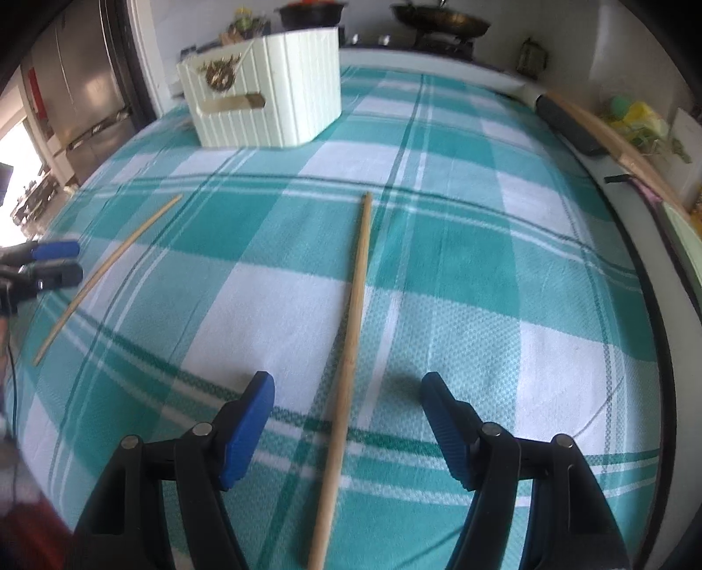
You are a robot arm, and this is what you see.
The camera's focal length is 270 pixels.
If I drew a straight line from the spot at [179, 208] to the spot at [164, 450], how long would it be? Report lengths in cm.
21.2
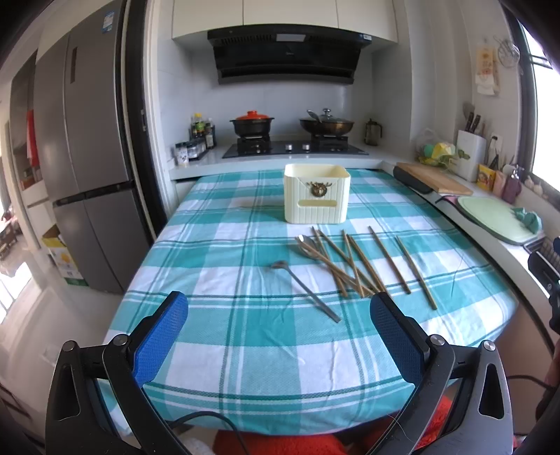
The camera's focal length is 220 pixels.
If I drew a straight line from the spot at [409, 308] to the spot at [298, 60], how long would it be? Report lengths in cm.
136.0
